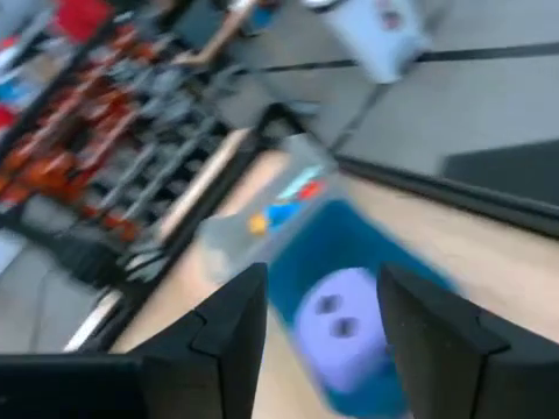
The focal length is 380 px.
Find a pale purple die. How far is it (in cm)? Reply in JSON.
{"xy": [341, 339], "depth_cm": 27.3}
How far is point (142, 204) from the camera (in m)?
2.233
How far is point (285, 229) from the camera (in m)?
0.406
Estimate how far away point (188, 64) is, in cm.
223.4
